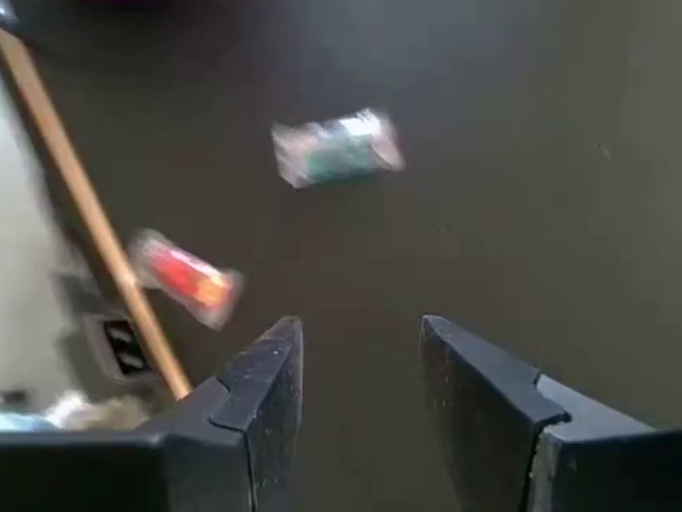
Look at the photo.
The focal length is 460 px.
**How far off is the spot at pixel [64, 273] from whoever took this picture? Use meters.**
Approximately 0.292 m.

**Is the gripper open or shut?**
The gripper is open, with a gap between its jaws.

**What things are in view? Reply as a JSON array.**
["green item in clear wrapper", "red and orange item in clear wrapper", "dark surface", "light wooden strip", "black gripper jaws"]

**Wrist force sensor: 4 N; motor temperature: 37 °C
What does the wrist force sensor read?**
The wrist force sensor reads 4 N.

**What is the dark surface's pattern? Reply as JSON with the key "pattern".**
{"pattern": "plain"}

